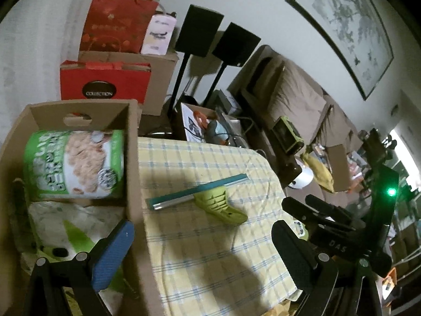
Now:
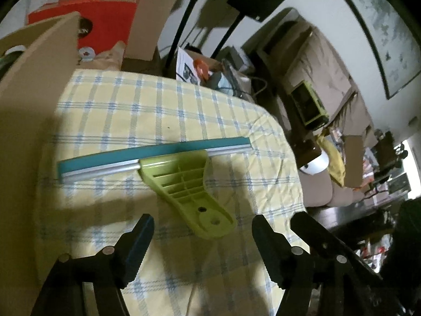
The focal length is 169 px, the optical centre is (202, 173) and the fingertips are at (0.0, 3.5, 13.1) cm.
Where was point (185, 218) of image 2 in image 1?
[223, 218]
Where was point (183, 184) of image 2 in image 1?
[217, 204]
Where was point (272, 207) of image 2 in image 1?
[266, 212]
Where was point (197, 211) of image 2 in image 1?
[227, 215]
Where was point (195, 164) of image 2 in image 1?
[220, 193]
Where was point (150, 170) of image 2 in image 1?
[200, 198]
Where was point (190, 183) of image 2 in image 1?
[220, 203]
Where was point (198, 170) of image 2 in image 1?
[223, 196]
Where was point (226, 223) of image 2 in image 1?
[244, 218]
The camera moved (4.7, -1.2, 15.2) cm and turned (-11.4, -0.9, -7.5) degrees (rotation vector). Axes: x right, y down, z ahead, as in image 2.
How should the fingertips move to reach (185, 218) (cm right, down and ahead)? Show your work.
Same point in image 1: (223, 218)
Lens distortion: small
Without the rotation = (223, 218) rotated by (11.4, 0.9, 7.5) degrees = (221, 186)
Parallax in x = 221 - 185 = 36 px
Pixels from centre = 221 - 202 = 19 px
Depth = (focal length · move right - pixels from centre · move ahead) / parallax = (169 · 4.7 - 19 · 15.2) / 36 = (794.3 - 288.8) / 36 = 505.5 / 36 = 14.0 cm
Right of the camera ≈ -1.5 cm
Down from the camera ≈ 3.9 cm
From the fingertips = (right, down, depth) - fingertips = (-1.5, 3.9, 14.0) - (0.0, 3.5, 13.1) = (-1.5, 0.4, 0.9) cm
Between the fingers? maybe
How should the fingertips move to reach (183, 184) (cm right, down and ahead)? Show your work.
Same point in image 1: (217, 204)
Lens distortion: small
Without the rotation = (217, 204) rotated by (11.4, 0.9, 7.5) degrees = (217, 172)
Parallax in x = 217 - 183 = 34 px
Pixels from centre = 217 - 202 = 15 px
Depth = (focal length · move right - pixels from centre · move ahead) / parallax = (169 · 4.7 - 15 · 15.2) / 34 = (794.3 - 228) / 34 = 566.3 / 34 = 16.7 cm
Right of the camera = (x - centre x) · depth / focal length = (183 - 202) · 16.7 / 169 = -1.9 cm
Down from the camera = (y - centre y) · depth / focal length = (184 - 173) · 16.7 / 169 = 1.1 cm
From the fingertips = (right, down, depth) - fingertips = (-1.9, 1.1, 16.7) - (0.0, 3.5, 13.1) = (-1.9, -2.4, 3.6) cm
Between the fingers? no
